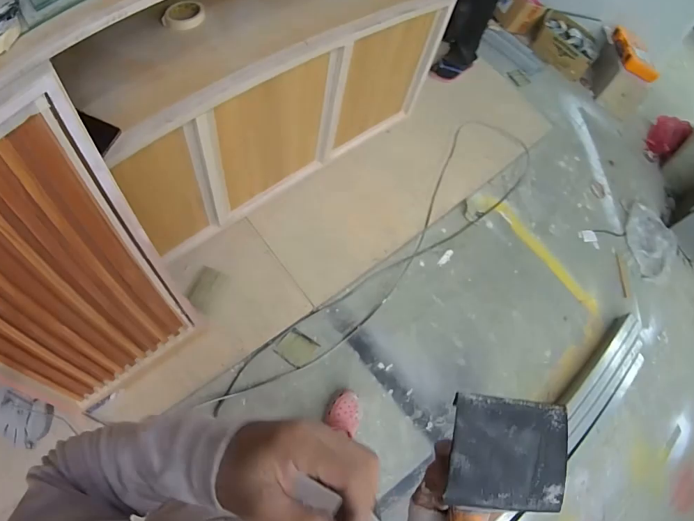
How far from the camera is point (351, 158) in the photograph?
4.960 feet

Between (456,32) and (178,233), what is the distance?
155.1cm

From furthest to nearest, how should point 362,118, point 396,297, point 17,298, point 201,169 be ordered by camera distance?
point 396,297
point 362,118
point 201,169
point 17,298

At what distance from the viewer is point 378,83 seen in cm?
125.4

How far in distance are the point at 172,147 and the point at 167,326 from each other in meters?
0.497

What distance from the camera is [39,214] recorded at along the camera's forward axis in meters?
0.565

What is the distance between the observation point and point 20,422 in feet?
3.260

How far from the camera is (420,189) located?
161.3 cm

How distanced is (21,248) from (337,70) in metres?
0.844

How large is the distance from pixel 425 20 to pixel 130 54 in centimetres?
82.5

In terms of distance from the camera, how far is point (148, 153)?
84.4cm

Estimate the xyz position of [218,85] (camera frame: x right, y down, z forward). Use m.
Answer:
(-0.258, -0.364, 0.804)

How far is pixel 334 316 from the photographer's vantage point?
1481mm

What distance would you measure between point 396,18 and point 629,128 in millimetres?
1948

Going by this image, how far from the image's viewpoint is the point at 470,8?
1593 mm

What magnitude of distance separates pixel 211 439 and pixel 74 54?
969 mm

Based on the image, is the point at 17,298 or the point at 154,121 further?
the point at 154,121

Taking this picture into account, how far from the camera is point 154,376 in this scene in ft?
3.816

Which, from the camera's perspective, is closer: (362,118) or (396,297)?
(362,118)

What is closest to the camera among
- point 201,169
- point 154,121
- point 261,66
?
point 154,121

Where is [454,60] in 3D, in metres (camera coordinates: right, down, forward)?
(0.533, -0.936, 1.840)

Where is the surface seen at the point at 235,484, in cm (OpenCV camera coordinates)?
(-6.0, 12.8, 21.4)

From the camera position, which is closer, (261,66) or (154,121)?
(154,121)
